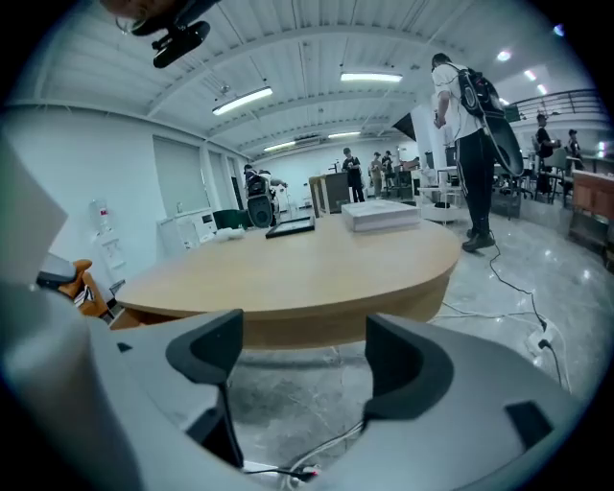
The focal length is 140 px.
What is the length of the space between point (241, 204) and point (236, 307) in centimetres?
561.2

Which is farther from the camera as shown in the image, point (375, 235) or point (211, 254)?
point (211, 254)

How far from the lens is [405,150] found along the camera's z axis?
4663 millimetres

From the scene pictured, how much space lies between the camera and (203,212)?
245.8cm

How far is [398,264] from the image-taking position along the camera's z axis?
173 mm

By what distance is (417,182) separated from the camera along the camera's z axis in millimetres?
2892

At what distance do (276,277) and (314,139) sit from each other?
5.968 metres

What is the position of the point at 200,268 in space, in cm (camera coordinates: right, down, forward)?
(-25.3, 6.4, 30.6)

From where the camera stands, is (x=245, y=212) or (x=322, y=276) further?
(x=245, y=212)

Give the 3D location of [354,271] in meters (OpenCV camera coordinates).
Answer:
(0.066, 0.039, 0.182)

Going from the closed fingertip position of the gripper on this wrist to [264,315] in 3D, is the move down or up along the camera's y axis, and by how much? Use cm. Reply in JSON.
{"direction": "down", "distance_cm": 2.7}

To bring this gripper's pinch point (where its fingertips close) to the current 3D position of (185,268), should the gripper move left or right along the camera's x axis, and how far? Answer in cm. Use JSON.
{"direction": "left", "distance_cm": 31.6}

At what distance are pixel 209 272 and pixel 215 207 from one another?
406.2 cm

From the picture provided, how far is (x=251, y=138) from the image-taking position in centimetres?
412.9

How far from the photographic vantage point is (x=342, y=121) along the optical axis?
3.986m

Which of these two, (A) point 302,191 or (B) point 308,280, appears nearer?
(B) point 308,280

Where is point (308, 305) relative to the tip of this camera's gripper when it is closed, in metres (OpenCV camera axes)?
(0.011, 0.012, 0.035)

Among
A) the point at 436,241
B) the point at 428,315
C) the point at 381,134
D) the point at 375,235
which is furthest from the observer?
the point at 381,134

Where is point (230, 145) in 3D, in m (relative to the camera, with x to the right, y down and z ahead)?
(-2.480, -3.259, 4.054)

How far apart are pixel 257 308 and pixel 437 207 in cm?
218.0

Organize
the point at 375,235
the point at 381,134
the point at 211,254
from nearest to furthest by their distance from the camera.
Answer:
the point at 375,235 < the point at 211,254 < the point at 381,134

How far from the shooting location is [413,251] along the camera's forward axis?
19.1 cm

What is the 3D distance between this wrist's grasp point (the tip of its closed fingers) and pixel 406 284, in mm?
120

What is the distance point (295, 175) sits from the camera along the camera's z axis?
5270mm

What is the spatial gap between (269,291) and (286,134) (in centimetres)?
555.6

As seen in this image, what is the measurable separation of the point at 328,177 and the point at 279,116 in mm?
3231

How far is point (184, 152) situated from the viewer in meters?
2.583
